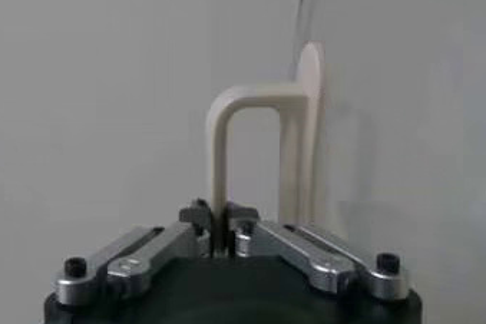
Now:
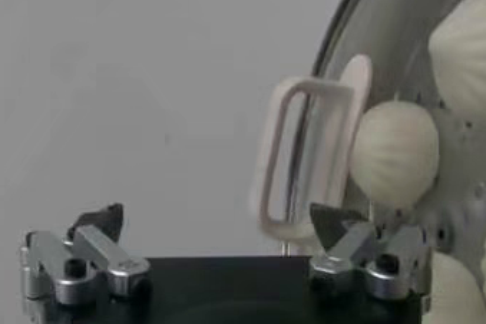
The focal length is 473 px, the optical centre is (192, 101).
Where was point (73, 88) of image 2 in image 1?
out of view
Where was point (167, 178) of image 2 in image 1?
out of view
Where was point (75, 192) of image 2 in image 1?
out of view
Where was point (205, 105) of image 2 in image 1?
out of view
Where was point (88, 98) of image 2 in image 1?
out of view
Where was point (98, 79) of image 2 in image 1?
out of view
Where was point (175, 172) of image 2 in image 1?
out of view
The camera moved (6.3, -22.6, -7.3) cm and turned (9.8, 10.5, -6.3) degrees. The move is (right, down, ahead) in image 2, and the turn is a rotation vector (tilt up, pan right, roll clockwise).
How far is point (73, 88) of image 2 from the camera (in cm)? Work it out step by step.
Match in image 1: out of view, so can't triangulate
Estimated depth ≈ 58.3 cm
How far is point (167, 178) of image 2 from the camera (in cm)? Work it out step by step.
Match in image 1: out of view, so can't triangulate
Estimated depth ≈ 59.6 cm
